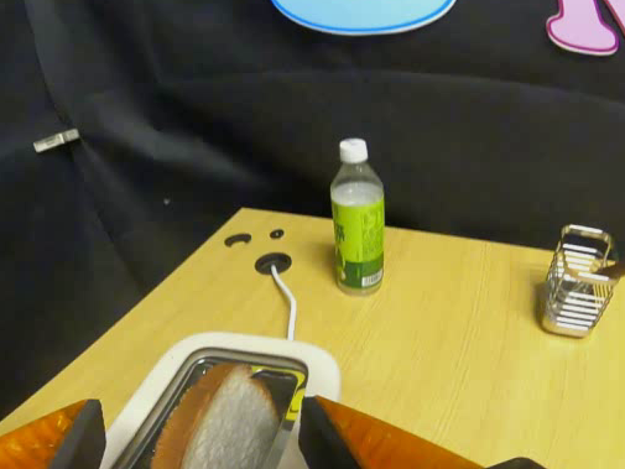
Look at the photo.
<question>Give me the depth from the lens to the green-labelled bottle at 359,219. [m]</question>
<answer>0.459 m, roughly.</answer>
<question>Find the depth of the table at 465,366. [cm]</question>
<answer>Somewhere near 38.7 cm.</answer>
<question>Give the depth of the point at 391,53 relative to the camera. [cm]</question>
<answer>51.5 cm from the camera.</answer>
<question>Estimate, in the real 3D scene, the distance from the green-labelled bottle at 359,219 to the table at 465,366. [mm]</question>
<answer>Around 219 mm.</answer>
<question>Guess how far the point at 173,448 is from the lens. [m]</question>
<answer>Its depth is about 0.136 m.</answer>
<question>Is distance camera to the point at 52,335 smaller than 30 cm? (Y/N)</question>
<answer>N</answer>
